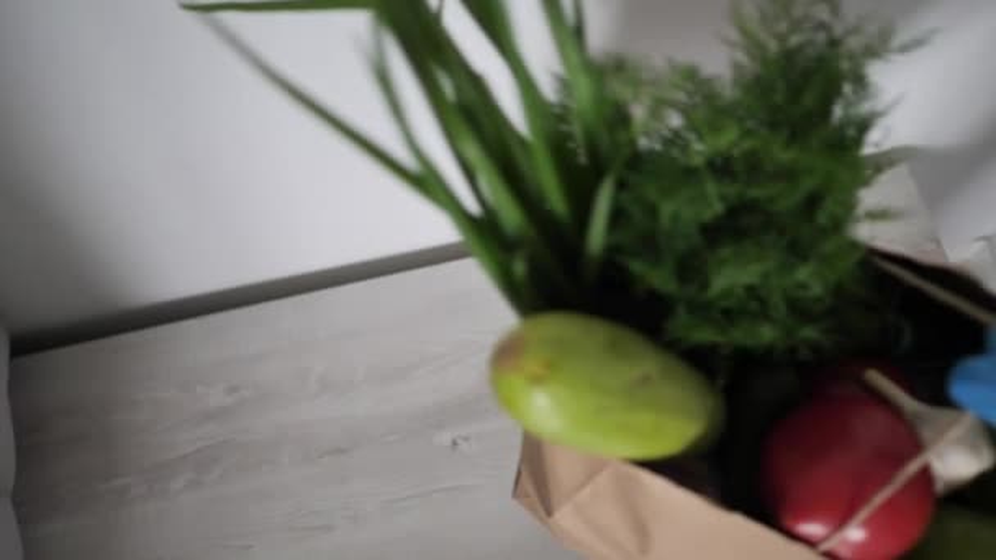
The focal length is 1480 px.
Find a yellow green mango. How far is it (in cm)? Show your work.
Position in the image: (603, 388)
Edge pixels: (493, 356), (721, 424)
Size in the image = √((721 − 493)² + (424 − 356)²) = 238 px
Real size ≈ 11.0 cm
Depth = focal length × real size / size in the image = 1480 × 11.0 / 238 = 68.4 cm
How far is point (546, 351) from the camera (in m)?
0.674
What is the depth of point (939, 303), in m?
0.808
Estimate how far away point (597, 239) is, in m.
0.736
